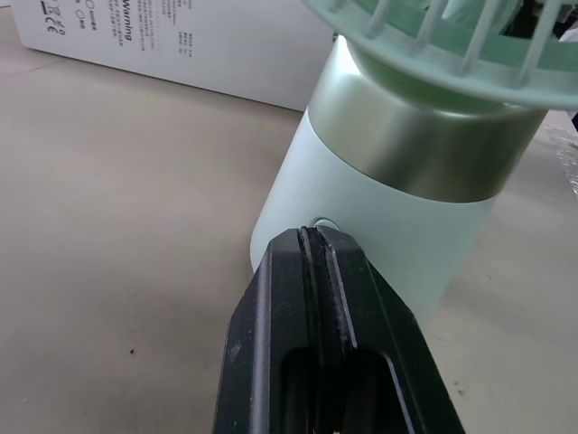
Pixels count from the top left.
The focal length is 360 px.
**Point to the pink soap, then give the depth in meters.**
not in frame

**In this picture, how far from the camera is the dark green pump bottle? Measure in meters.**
dark green pump bottle not visible

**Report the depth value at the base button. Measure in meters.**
0.11

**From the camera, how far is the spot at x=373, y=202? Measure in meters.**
0.10

